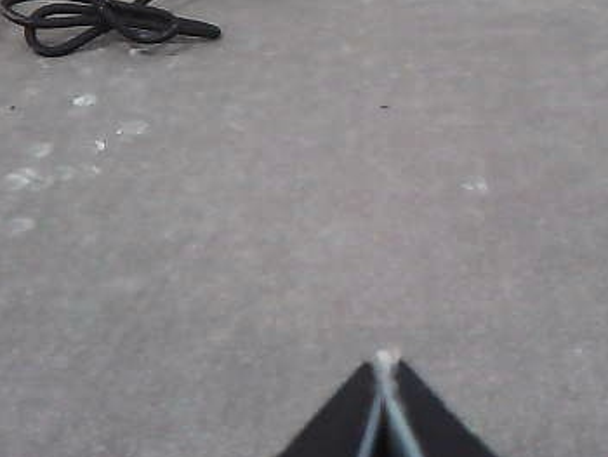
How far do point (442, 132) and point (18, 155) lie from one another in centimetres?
23.5

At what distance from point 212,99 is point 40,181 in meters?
0.12

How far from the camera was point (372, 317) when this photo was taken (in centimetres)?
32.1

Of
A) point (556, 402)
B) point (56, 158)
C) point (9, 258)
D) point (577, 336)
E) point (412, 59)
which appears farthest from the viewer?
point (412, 59)

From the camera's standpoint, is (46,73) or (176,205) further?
(46,73)

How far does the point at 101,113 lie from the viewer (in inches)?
19.08

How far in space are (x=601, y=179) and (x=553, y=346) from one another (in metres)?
0.14

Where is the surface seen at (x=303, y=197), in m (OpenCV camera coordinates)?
(0.000, -0.016, 0.400)

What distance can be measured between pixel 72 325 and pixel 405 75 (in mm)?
296

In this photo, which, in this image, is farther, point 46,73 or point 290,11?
point 290,11

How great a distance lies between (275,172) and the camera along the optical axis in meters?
0.42

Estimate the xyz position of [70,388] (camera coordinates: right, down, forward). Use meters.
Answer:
(-0.084, 0.058, 0.295)

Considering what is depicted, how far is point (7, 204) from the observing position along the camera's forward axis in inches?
15.80

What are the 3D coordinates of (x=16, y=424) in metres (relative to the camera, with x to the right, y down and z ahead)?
(-0.097, 0.067, 0.281)

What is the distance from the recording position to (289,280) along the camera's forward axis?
13.51 inches

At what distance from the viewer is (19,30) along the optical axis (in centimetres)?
60.4

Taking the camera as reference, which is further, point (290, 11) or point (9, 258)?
point (290, 11)

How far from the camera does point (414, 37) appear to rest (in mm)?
589

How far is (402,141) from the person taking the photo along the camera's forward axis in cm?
44.9

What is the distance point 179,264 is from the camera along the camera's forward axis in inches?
14.00

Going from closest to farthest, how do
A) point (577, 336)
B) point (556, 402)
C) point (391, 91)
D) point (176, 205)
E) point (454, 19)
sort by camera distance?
point (556, 402), point (577, 336), point (176, 205), point (391, 91), point (454, 19)

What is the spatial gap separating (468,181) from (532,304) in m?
0.10

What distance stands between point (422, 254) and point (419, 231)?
0.060ft
